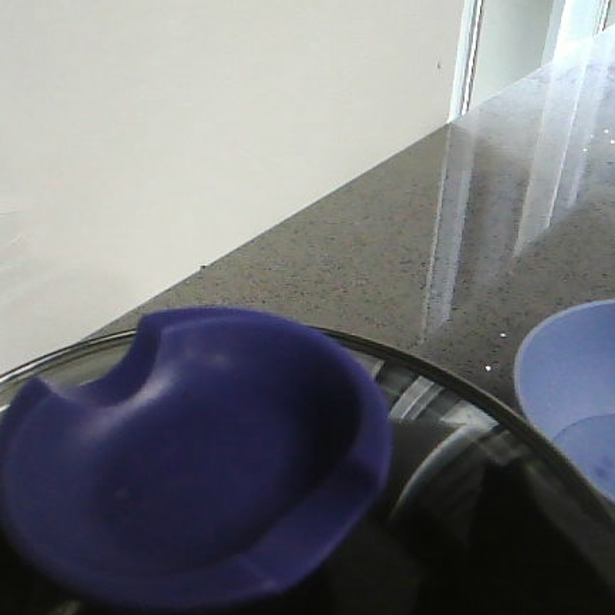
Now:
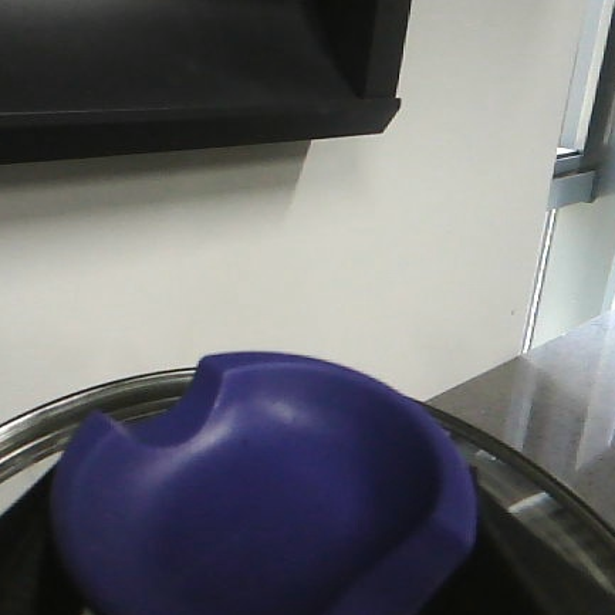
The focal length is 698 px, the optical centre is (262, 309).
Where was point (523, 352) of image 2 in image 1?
[454, 117]
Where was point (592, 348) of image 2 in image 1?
[533, 104]
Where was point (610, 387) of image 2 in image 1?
[553, 143]
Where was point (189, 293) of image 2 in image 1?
out of view
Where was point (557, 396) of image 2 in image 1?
[495, 162]
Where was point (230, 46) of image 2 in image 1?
out of view
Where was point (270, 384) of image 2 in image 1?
moved
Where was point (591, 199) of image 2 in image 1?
out of view
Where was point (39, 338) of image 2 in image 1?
out of view
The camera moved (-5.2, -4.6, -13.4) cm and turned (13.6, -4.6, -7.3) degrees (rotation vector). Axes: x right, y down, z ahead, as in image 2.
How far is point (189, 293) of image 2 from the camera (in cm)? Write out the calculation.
In image 1: out of view, so can't triangulate
Depth by eye ≈ 48.7 cm
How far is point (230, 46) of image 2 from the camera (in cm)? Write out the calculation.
In image 1: out of view, so can't triangulate
Depth by eye ≈ 41.2 cm
